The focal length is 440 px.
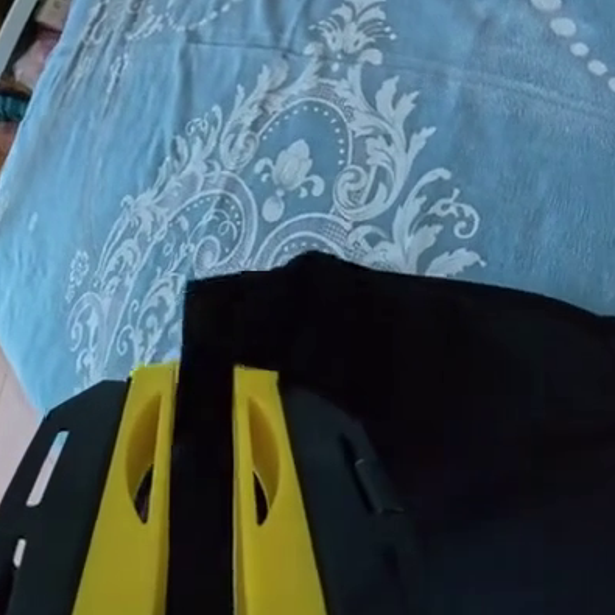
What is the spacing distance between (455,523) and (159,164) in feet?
1.388

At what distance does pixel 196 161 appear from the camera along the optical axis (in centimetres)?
40.8

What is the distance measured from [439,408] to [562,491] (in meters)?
0.081

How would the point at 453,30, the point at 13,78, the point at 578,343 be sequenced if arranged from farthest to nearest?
the point at 13,78 → the point at 453,30 → the point at 578,343

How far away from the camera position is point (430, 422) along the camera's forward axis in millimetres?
239

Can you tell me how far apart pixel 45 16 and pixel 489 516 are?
8.210ft

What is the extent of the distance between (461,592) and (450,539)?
3.1 cm

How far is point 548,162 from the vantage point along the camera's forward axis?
0.246 metres

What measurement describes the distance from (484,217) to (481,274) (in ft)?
0.117

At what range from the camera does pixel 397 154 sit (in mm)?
300

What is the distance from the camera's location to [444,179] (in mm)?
279

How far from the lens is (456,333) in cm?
24.4

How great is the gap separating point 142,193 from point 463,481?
407 millimetres

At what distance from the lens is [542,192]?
0.805ft

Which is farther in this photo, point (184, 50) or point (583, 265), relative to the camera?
point (184, 50)

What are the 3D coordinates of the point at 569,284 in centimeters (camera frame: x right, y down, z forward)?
(14.6, -1.7, 22.8)

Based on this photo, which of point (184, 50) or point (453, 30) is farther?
point (184, 50)

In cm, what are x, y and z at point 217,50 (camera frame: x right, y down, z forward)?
(-8.1, -27.7, 42.6)

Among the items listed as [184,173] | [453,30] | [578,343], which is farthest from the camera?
[184,173]

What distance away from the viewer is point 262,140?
1.205 feet

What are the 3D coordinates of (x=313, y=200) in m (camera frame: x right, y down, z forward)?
(0.006, -0.081, 0.330)

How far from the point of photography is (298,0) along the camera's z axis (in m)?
0.375

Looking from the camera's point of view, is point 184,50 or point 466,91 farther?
point 184,50
